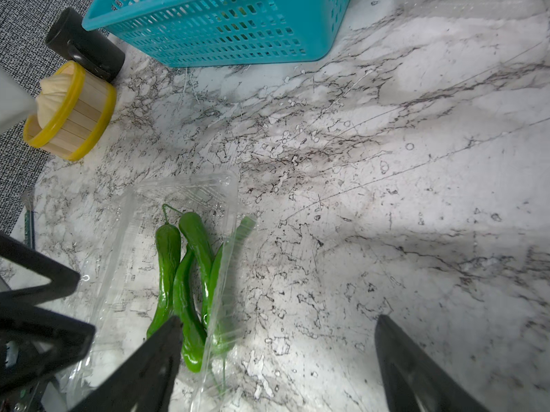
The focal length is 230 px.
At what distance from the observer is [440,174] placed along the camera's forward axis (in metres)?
0.157

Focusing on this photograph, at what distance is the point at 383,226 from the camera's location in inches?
6.46

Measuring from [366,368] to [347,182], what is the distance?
0.394 ft

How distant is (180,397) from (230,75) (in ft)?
1.074

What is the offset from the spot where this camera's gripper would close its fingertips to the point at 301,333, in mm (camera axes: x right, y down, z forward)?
(17, 38, 73)

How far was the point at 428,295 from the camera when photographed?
14.1 cm

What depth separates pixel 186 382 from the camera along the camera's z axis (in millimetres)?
201

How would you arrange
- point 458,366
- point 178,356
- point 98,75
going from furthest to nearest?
point 98,75
point 458,366
point 178,356

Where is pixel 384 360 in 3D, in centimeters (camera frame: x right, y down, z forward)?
(4.3, 5.7, 9.3)

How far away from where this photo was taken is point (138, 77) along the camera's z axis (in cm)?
43.9

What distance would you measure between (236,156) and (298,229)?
0.365 feet

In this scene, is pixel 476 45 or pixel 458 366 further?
pixel 476 45

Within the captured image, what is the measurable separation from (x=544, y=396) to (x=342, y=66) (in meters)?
0.247

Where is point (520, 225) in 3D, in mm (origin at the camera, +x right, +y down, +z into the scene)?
(141, 10, 131)

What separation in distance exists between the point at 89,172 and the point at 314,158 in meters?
0.420

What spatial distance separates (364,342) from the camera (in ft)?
0.492

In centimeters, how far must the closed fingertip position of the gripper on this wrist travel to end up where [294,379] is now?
9.3

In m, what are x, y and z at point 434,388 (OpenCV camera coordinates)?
(0.045, 0.048, 0.065)

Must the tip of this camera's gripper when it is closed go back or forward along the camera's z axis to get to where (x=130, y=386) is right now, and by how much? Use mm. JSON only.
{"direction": "back", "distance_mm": 33}

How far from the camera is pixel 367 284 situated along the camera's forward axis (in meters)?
0.159

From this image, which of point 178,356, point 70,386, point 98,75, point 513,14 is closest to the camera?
point 178,356

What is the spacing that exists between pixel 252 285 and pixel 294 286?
3.9 cm

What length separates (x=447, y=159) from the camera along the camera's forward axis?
0.158 meters

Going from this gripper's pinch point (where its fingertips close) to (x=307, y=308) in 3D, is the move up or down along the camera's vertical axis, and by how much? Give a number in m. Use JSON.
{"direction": "down", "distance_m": 0.022}

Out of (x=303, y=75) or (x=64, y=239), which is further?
(x=64, y=239)

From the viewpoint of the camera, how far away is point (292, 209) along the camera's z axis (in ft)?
0.664

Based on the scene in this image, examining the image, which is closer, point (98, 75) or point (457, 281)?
point (457, 281)
